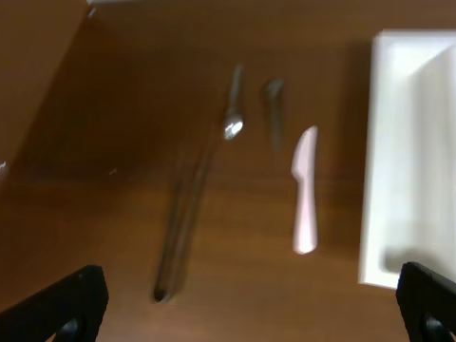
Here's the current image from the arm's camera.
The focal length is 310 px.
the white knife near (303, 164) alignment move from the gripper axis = Right by 67 millimetres; down by 106 millimetres
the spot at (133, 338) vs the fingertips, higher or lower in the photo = Lower
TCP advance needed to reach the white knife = 314 millimetres
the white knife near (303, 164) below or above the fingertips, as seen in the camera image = Above
